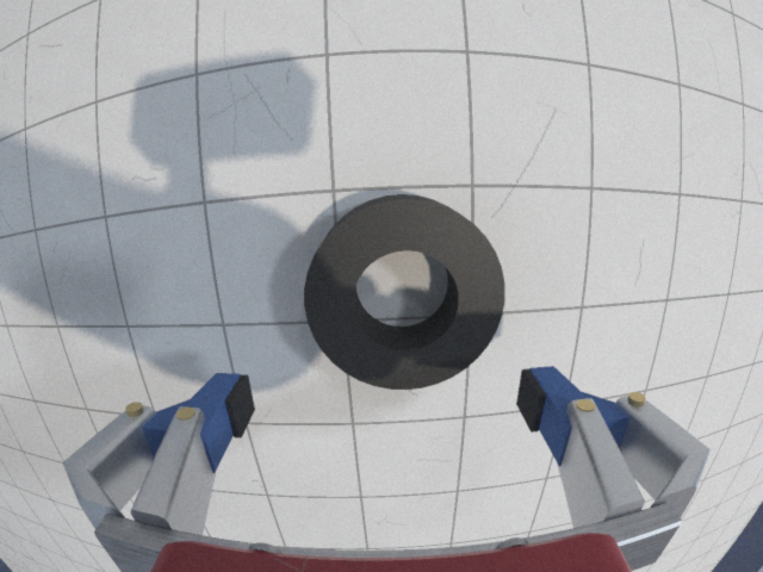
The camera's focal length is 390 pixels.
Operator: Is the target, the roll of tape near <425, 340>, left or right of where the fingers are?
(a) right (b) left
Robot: (a)
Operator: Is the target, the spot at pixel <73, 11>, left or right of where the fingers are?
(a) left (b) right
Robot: (a)
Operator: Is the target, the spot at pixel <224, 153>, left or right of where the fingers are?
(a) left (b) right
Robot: (a)
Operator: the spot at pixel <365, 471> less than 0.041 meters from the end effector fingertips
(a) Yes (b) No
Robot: (b)
